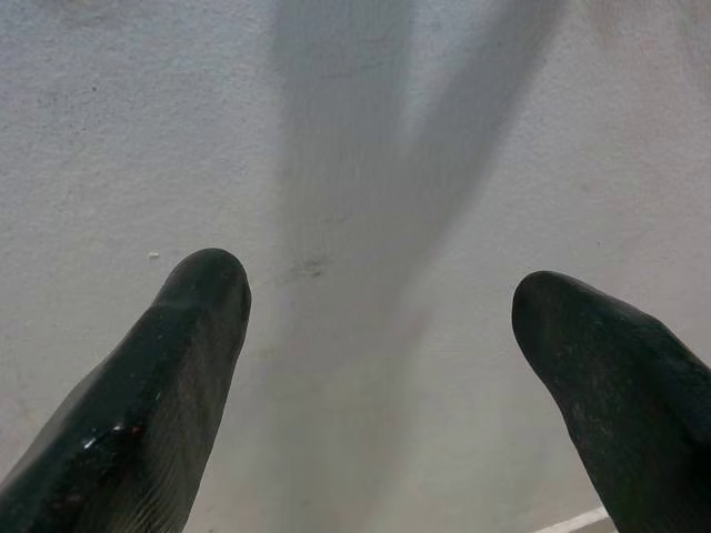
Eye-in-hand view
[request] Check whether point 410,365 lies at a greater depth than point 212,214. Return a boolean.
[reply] True
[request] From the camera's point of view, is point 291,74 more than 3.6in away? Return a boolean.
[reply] True
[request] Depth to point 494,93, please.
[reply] 10in
